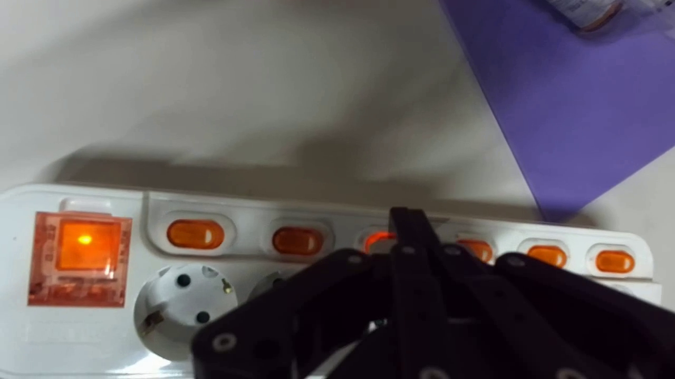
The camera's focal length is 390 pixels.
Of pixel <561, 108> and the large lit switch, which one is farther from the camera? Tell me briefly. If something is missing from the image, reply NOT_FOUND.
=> Pixel <561, 108>.
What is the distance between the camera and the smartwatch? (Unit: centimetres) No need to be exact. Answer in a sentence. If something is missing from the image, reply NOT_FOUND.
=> NOT_FOUND
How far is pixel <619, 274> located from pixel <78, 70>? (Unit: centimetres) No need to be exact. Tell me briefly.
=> Somewhere around 29 cm.
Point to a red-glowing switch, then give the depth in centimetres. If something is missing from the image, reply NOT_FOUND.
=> <376, 237>, 17 cm
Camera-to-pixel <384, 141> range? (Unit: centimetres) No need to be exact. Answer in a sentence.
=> Pixel <384, 141> sits about 22 cm away.
